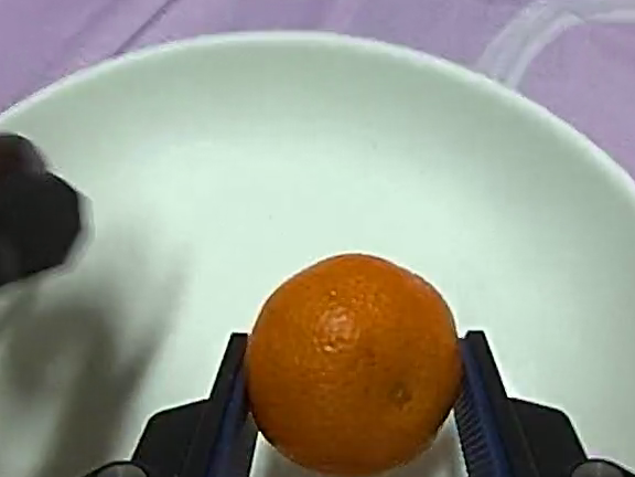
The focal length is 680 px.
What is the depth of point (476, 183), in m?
0.17
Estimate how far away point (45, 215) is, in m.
0.12
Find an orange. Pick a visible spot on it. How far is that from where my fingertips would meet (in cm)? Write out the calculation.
Where the fingertips would meet: at (368, 369), depth ≈ 12.9 cm
Orange: at (355, 369), depth ≈ 9.7 cm
Ahead = object depth - fingertip depth = 9.7 - 12.9 = -3.2 cm
Right of the fingertips ≈ -0.2 cm
Down from the fingertips ≈ -0.9 cm
Distance = √(ahead² + right² + down²) = √((-3.2)² + (-0.2)² + (-0.9)²) = 3.3 cm
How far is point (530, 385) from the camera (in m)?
0.15
